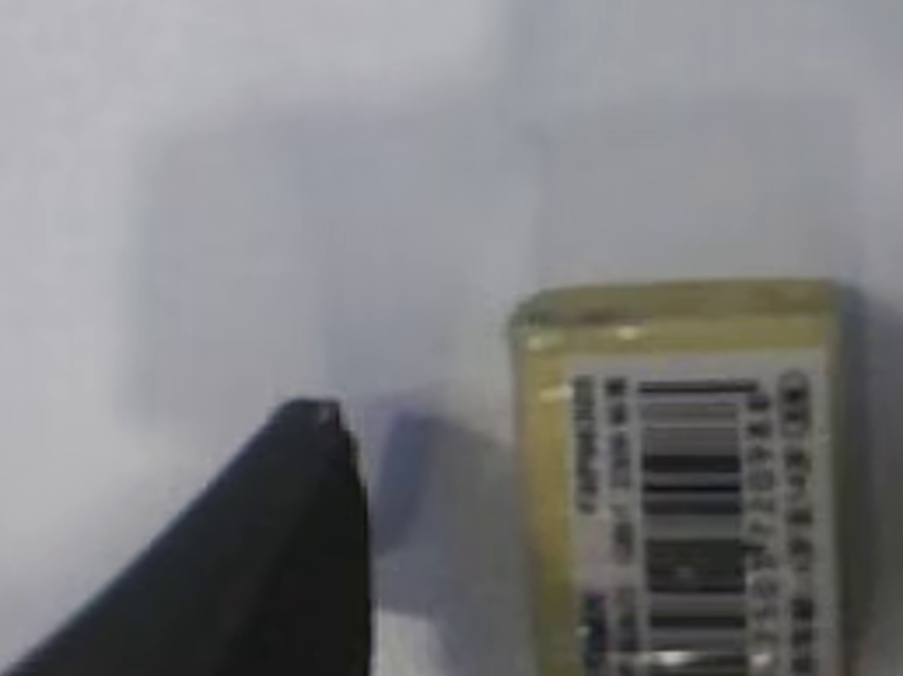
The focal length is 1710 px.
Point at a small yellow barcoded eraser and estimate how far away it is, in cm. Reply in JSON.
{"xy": [691, 583], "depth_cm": 11.4}
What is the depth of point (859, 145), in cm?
12.2
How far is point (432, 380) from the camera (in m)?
0.13
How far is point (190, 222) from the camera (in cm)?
12.7
